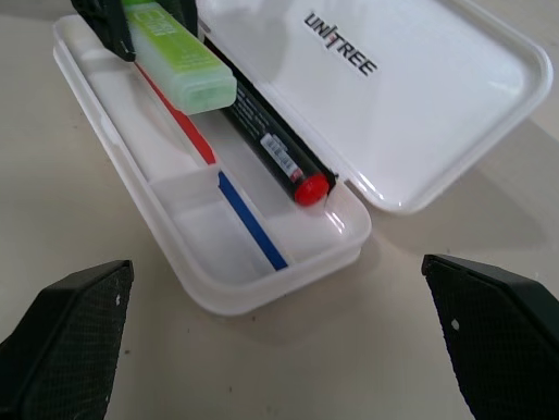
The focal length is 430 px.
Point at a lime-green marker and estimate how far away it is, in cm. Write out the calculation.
Pixel: (189, 74)
Edge pixels: (144, 70), (184, 28)
Size in the image = √((184 - 144)² + (70 - 28)²) = 58 px
True size ≈ 2.6 cm
Depth = focal length · true size / size in the image = 430 · 2.6 / 58 = 19.3 cm
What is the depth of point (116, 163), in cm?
18.9
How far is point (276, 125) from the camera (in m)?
0.208
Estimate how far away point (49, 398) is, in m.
0.061
